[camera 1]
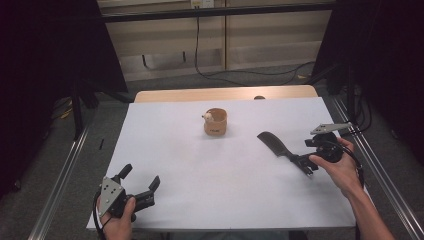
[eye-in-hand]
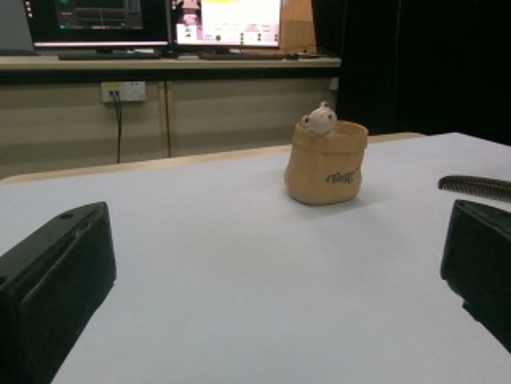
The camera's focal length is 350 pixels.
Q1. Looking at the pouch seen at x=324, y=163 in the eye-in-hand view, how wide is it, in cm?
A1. The pouch seen at x=324, y=163 in the eye-in-hand view: about 7.3 cm.

